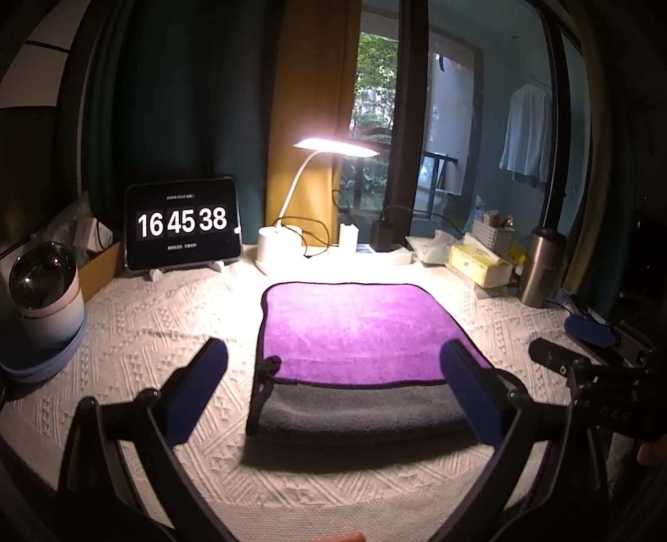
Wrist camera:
Q: For my depth test, please say which of the white cloth located at x=166, y=316 and the spot at pixel x=487, y=407 is the farther object.
A: white cloth located at x=166, y=316
Q: For the log: distance between the white cloth located at x=166, y=316 and the towel located at x=358, y=329 in cm? Just the number.
A: 28.7
Q: How far away from the viewer does the towel located at x=358, y=329 sit in cm? Just the number.
A: 35.3
